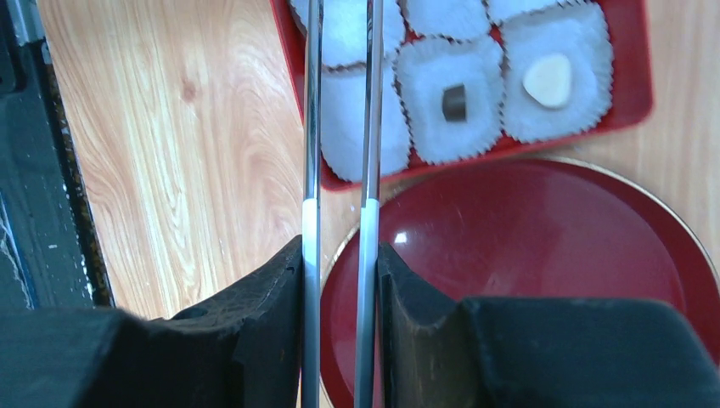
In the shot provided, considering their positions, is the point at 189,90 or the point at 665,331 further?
the point at 189,90

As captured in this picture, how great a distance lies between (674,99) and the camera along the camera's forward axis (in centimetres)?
25.2

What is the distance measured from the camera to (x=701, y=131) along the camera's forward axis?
0.835 feet

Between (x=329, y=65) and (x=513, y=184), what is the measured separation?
16.2 centimetres

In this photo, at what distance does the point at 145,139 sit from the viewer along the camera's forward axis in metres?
0.305

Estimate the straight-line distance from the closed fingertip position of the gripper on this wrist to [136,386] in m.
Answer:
0.109

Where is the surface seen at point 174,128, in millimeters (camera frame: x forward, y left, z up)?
(300, 150, 60)

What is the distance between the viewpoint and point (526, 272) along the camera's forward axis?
0.940 feet

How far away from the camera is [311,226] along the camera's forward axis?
4.77 inches

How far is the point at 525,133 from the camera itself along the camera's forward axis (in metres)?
0.251

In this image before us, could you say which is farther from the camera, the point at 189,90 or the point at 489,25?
the point at 189,90

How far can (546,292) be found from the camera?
0.288m

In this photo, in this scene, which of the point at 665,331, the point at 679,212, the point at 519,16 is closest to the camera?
the point at 665,331

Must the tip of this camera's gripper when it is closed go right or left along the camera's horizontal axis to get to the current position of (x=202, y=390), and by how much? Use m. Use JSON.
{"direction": "left", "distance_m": 0.018}

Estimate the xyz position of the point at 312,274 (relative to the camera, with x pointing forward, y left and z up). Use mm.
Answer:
(122, 14, -24)

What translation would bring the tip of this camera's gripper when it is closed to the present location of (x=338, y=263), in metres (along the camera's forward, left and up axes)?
(0.138, 0.008, -0.031)

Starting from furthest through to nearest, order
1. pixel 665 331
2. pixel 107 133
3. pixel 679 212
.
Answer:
pixel 107 133 → pixel 679 212 → pixel 665 331

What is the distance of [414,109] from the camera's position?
10.24 inches

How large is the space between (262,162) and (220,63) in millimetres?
84

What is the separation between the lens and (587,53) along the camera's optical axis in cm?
24.0

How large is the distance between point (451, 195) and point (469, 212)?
0.76 inches

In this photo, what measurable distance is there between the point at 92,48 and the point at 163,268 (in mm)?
192

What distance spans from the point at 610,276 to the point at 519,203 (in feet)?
0.305

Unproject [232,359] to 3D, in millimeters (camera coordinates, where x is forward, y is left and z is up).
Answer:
(64, 22, -28)

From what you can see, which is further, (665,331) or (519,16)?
(519,16)

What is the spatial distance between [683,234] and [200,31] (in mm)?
379

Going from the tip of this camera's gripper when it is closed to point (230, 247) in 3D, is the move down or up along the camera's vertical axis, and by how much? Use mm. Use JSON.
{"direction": "down", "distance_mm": 22}
